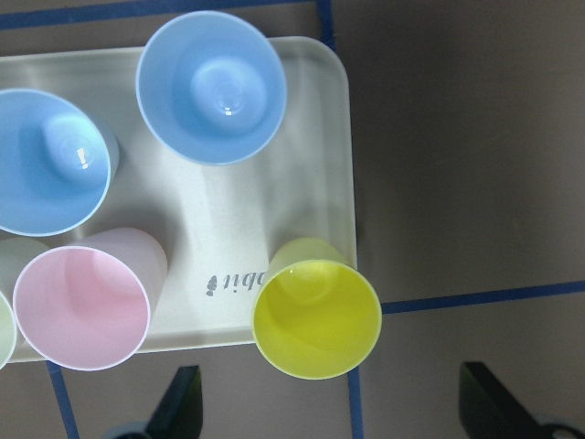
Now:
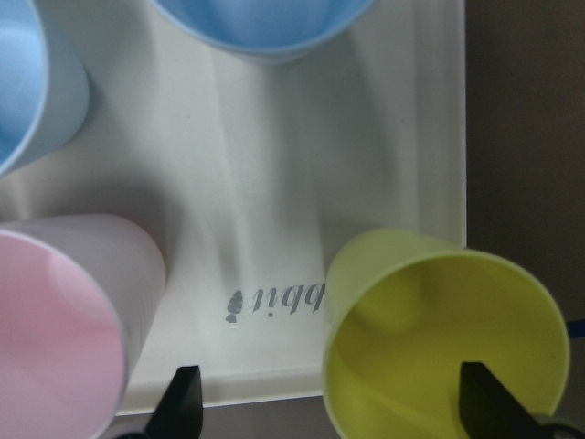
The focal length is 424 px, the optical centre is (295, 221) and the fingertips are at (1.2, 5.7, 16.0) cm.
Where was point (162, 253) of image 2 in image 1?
[165, 252]
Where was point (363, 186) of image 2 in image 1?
[292, 211]
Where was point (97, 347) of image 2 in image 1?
[126, 310]
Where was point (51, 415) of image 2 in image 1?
[104, 346]
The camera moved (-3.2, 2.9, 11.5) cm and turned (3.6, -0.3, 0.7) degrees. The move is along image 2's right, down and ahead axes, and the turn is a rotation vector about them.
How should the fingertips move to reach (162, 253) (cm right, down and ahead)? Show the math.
Match in image 1: (165, 252)
Lens distortion: small
Without the rotation = (165, 252) rotated by (-3.6, 0.3, -0.7) degrees = (167, 280)
Shift in y = 280 − 253 = 27 px
Pixels from centre = 280 − 221 = 59 px
Depth = (focal length × move down − pixels from centre × move ahead) / shift = (424 × 2.9 − 59 × 11.5) / 27 = (1229.6 − 678.5) / 27 = 551.1 / 27 = 20.4 cm
Right of the camera = (x − centre x) × depth / focal length = (162 − 295) × 20.4 / 424 = -6.4 cm
Down from the camera = (y − centre y) × depth / focal length = (253 − 221) × 20.4 / 424 = 1.5 cm
Offset = (right, down, depth) − fingertips = (-6.4, 1.5, 20.4) − (1.2, 5.7, 16.0) = (-7.6, -4.2, 4.4) cm
Between the fingers? no
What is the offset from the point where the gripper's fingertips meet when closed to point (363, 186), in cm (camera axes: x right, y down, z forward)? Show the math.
Match in image 1: (292, 211)
Lens distortion: small
Without the rotation = (292, 211) rotated by (-3.6, 0.3, -0.7) degrees = (294, 238)
Shift in x = 294 − 363 = -69 px
Pixels from centre = 294 − 295 = -1 px
Depth = (focal length × move right − pixels from centre × move ahead) / shift = (424 × (-3.2) − (-1) × 11.5) / (-69) = (-1356.8 − (-11.5)) / (-69) = -1345.3 / (-69) = 19.5 cm
Right of the camera = (x − centre x) × depth / focal length = (363 − 295) × 19.5 / 424 = 3.1 cm
Down from the camera = (y − centre y) × depth / focal length = (186 − 221) × 19.5 / 424 = -1.6 cm
Offset = (right, down, depth) − fingertips = (3.1, -1.6, 19.5) − (1.2, 5.7, 16.0) = (1.9, -7.3, 3.5) cm
Between the fingers? no
